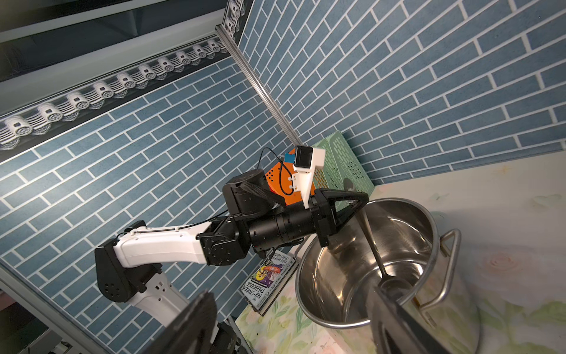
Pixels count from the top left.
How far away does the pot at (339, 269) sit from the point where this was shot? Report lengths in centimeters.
47.4
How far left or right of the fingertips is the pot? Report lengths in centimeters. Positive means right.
12.4
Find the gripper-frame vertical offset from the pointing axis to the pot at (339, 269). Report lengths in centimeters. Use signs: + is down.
29.5
